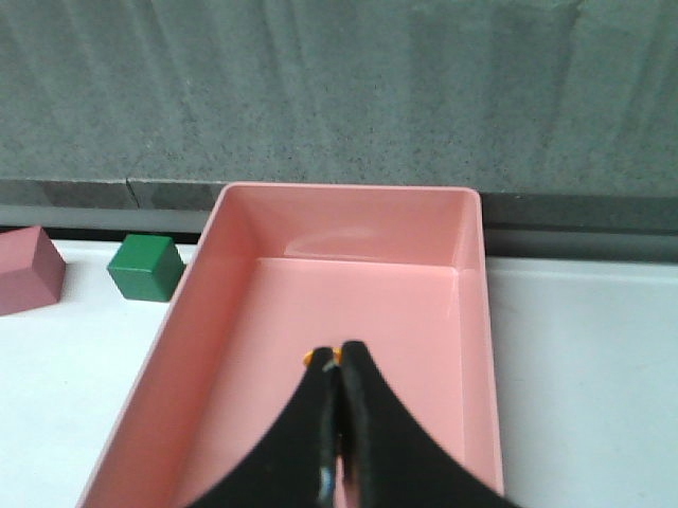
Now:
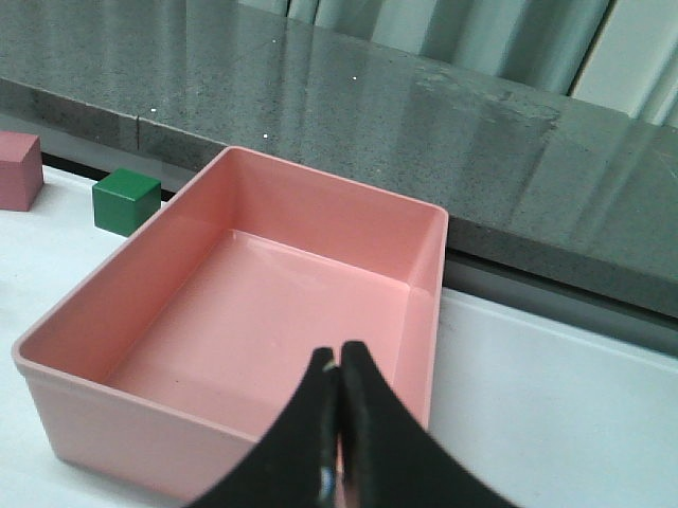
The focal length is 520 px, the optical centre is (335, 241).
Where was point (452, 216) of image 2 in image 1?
[485, 193]
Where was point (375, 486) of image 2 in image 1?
on the gripper
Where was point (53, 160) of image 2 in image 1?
[68, 232]
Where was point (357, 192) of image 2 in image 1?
[373, 197]
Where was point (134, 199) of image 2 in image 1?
[150, 270]
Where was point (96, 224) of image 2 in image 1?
[126, 297]
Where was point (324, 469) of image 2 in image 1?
on the gripper
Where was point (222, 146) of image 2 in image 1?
[220, 185]
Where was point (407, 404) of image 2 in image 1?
[480, 455]
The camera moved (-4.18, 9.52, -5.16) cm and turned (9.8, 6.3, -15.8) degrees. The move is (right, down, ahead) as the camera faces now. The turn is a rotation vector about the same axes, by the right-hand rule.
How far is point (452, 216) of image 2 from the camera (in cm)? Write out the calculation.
Same point in image 1: (485, 193)
Lens distortion: small
Corrected for the turn = (485, 193) rotated by (-9.8, -6.3, 15.8) degrees = (421, 315)
Parallax in y = 315 - 216 = 99 px
Pixels from centre = 315 - 241 = 74 px
Depth = (focal length · move down - pixels from centre · move ahead) / parallax = (520 · 9.52 - 74 · (-5.16)) / 99 = (4950.4 - (-381.84)) / 99 = 5332.24 / 99 = 53.9 cm
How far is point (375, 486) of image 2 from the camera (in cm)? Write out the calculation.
Same point in image 1: it moves with the camera, so can't triangulate
Estimated depth ≈ 6.5 cm
